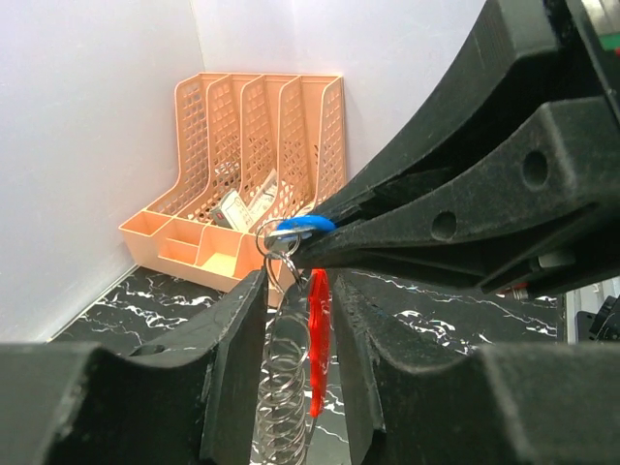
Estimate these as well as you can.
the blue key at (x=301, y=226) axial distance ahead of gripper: 16mm
